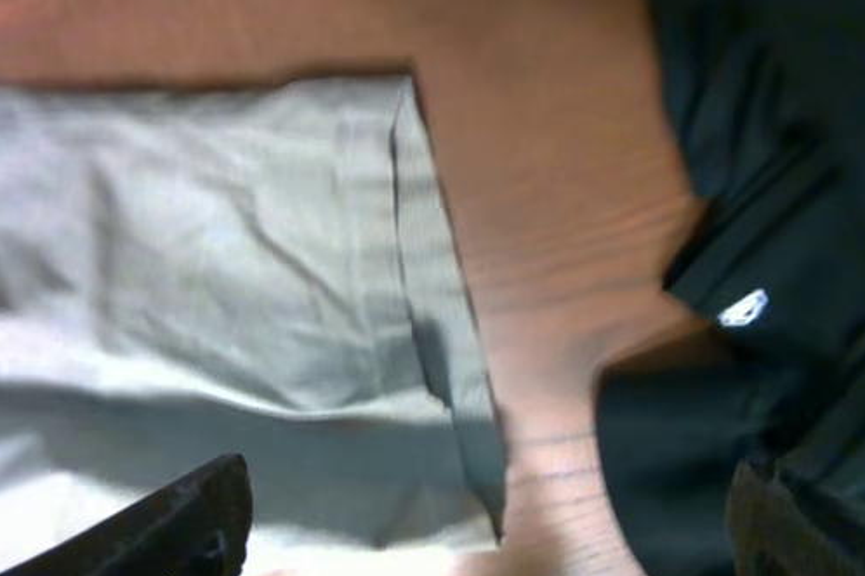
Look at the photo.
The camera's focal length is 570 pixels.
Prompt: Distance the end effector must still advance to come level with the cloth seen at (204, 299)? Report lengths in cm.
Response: Approx. 14.8 cm

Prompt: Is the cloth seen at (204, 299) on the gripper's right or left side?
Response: Left

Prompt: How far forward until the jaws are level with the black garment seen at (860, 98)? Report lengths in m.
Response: Approx. 0.121 m

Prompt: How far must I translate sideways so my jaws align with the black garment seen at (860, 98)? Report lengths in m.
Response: Right 0.120 m

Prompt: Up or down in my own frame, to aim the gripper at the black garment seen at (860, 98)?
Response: Up

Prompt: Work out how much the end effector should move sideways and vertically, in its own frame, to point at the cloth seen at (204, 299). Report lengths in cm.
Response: Left 12.5 cm / down 3.1 cm

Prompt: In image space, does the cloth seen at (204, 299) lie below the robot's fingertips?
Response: No

